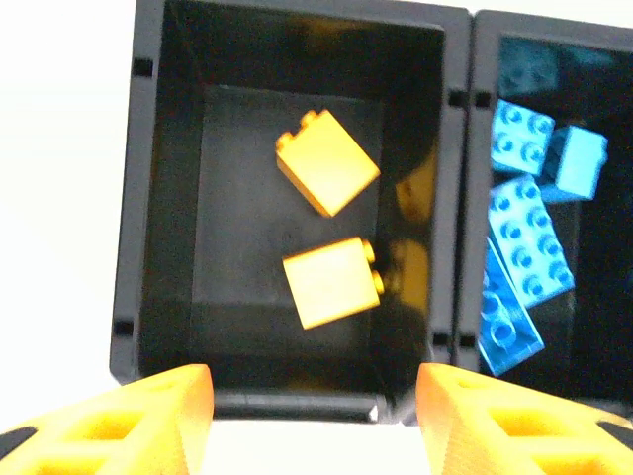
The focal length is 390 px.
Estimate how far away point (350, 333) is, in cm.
21.6
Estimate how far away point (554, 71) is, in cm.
16.8
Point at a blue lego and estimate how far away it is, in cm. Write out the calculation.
Location: (521, 131)
Edge pixels: (510, 171), (527, 109)
Apparent size = √((527 - 510)² + (171 - 109)²) = 64 px
True size ≈ 3.3 cm
Depth = focal length × true size / apparent size = 390 × 3.3 / 64 = 20.1 cm
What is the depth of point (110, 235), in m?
0.206
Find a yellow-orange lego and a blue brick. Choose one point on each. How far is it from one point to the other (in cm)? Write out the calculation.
Yellow-orange lego: pixel (321, 158), depth ≈ 18.3 cm
Blue brick: pixel (577, 152), depth ≈ 19.4 cm
Offset across the image ≈ 12.9 cm
Depth offset = 19.4 - 18.3 = 1.1 cm
Total distance = √(offset across the image² + depth offset²) = √(12.9² + 1.1²) = 12.9 cm
